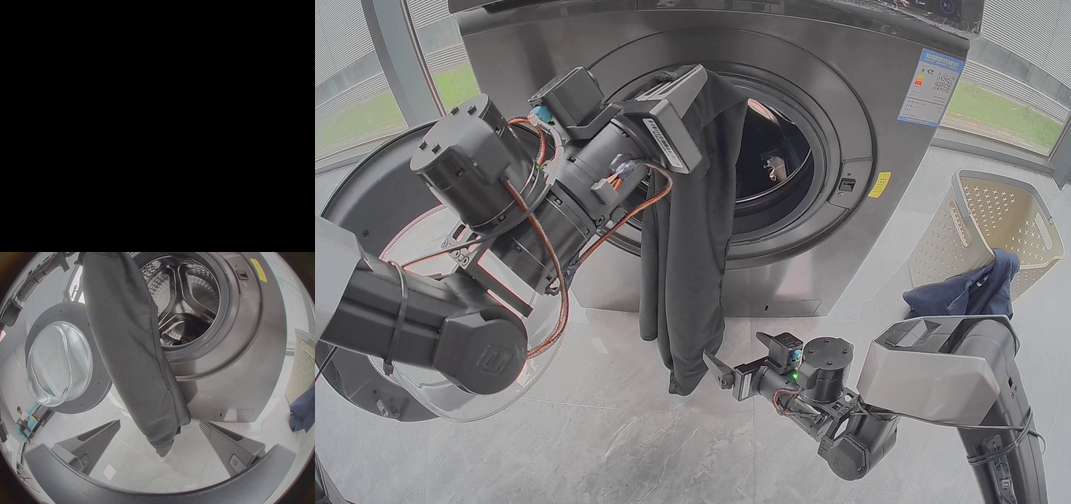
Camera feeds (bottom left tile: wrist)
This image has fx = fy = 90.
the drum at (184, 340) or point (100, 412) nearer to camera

the drum at (184, 340)

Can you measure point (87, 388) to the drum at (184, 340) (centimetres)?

43.3 cm

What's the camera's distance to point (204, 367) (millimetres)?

198 mm

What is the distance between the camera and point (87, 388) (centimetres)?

26.6 cm

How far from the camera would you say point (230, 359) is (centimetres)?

15.3 cm

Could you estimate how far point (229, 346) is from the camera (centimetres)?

14.1 cm

